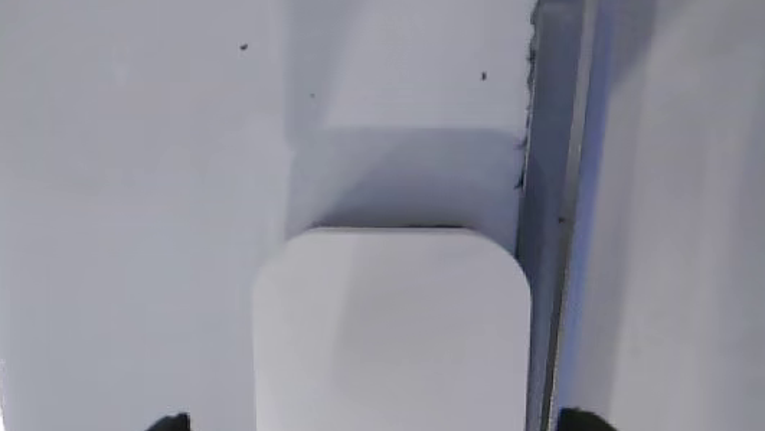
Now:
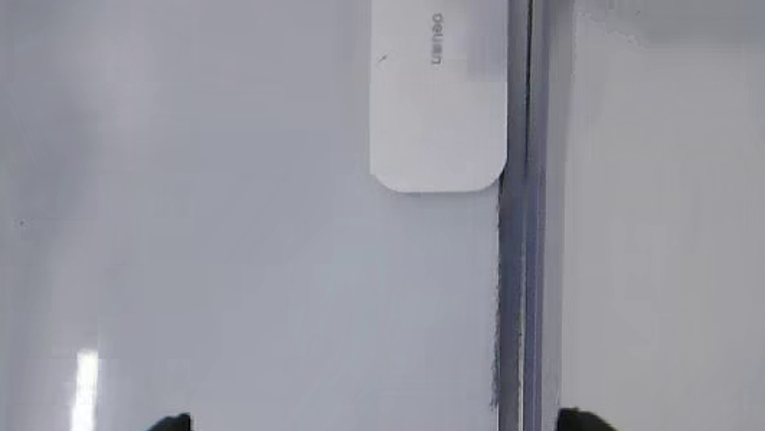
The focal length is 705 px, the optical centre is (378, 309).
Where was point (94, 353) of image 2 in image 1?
out of view
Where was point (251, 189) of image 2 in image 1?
out of view
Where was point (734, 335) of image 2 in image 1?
out of view
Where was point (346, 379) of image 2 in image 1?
out of view
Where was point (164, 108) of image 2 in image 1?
out of view
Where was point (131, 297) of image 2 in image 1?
out of view
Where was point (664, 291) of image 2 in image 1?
out of view
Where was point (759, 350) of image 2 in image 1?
out of view
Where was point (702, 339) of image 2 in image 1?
out of view
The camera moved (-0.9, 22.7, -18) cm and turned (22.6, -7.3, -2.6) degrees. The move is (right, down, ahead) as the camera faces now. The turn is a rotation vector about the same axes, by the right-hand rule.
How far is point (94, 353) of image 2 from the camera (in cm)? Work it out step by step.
Match in image 1: out of view, so can't triangulate
Depth ≈ 37.4 cm
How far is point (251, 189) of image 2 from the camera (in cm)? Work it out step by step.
Match in image 1: out of view, so can't triangulate
Depth ≈ 36.2 cm
